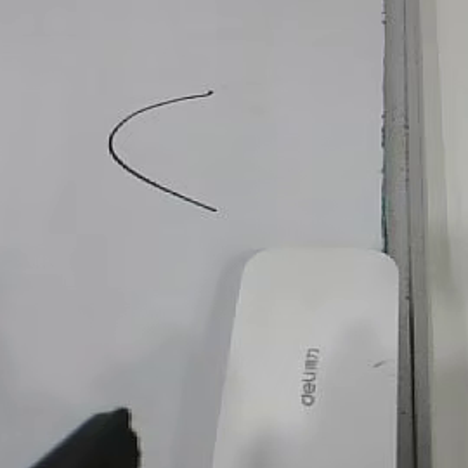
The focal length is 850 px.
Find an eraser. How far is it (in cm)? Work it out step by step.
Position in the image: (305, 415)
Edge pixels: (219, 415), (396, 421)
Span in the image = √((396 − 219)² + (421 − 415)²) = 177 px
Real span ≈ 6.1 cm
Distance = focal length × real span / span in the image = 850 × 6.1 / 177 = 29.3 cm
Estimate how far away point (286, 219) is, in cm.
38.1
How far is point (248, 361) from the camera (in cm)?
30.5
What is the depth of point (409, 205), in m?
0.392
